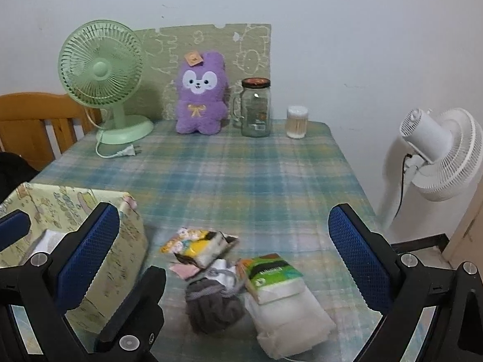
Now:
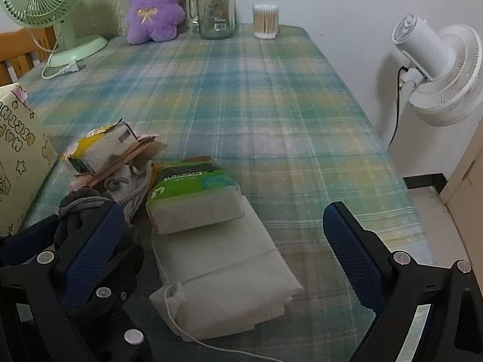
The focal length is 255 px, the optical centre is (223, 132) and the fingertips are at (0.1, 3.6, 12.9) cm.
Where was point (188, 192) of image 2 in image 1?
[279, 281]
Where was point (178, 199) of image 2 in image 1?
[273, 285]
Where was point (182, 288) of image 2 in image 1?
[276, 330]
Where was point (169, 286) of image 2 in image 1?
[268, 330]
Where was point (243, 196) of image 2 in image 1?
[303, 280]
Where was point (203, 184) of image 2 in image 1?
[286, 276]
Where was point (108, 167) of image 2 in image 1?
[211, 262]
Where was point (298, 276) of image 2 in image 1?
[333, 320]
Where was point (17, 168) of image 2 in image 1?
[131, 259]
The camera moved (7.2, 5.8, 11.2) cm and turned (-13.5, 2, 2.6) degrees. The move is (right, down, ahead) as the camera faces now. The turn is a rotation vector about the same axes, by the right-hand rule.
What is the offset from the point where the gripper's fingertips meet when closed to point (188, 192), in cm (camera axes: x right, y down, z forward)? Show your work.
Match in image 1: (279, 281)
Lens distortion: too large to triangulate
Depth by eye ~ 13.7 cm
Right of the camera = (x - centre x) * depth / focal length = (188 - 223) * 13.7 / 255 = -1.9 cm
Down from the camera = (y - centre y) * depth / focal length = (192 - 132) * 13.7 / 255 = 3.2 cm
From the fingertips = (right, down, depth) - fingertips = (-1.9, 3.2, 13.7) - (0.1, 3.6, 12.9) = (-2.0, -0.4, 0.8) cm
If I closed now, would that point be between the fingertips? maybe
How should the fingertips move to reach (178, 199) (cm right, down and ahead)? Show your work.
Match in image 1: (273, 285)
Lens distortion: too large to triangulate
Depth by eye ~ 13.4 cm
Right of the camera ~ -2.4 cm
Down from the camera ~ 3.7 cm
From the fingertips = (right, down, depth) - fingertips = (-2.4, 3.7, 13.4) - (0.1, 3.6, 12.9) = (-2.5, 0.1, 0.5) cm
If I closed now, would that point be between the fingertips? maybe
